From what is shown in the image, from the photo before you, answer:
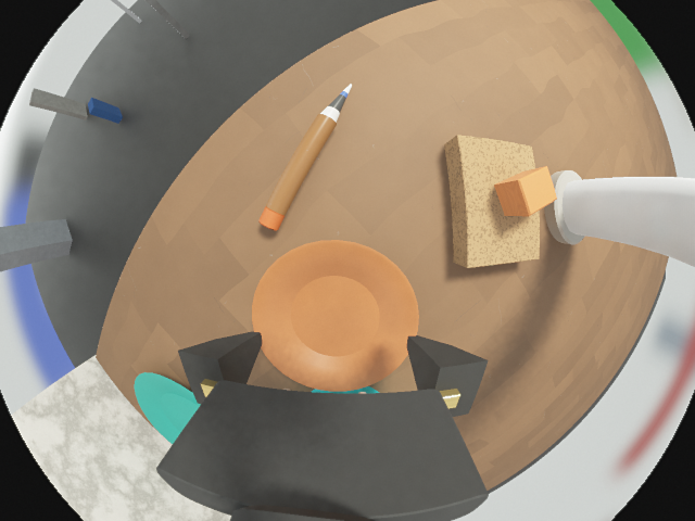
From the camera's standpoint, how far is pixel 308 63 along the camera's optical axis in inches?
6.63

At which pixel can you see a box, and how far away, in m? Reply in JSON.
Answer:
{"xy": [482, 203], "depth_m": 0.164}

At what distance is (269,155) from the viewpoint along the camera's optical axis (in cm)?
18.6

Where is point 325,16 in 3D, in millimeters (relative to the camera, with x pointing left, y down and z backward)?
(144, -1576, -883)

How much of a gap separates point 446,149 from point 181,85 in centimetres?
180.7

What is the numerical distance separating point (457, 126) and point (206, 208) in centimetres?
25.8

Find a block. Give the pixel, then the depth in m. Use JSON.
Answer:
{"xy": [526, 192], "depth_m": 0.128}

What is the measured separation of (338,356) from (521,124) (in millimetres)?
326

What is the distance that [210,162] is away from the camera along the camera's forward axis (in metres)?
0.185

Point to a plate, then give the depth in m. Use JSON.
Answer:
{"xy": [335, 315], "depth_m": 0.206}

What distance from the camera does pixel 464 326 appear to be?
0.701 feet

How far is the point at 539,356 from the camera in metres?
0.225

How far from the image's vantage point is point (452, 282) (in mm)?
206

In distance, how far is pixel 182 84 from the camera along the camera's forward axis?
3.112 feet

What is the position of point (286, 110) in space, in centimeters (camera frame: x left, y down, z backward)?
(5.7, -14.0, -17.8)

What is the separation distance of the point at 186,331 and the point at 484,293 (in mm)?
336

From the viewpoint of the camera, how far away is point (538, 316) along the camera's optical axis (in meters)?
0.214

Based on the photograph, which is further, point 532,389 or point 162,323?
point 532,389

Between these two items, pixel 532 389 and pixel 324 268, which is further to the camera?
pixel 532 389

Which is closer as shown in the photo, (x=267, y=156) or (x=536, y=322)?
(x=267, y=156)

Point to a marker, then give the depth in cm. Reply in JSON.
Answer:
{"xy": [302, 163], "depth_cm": 17.0}
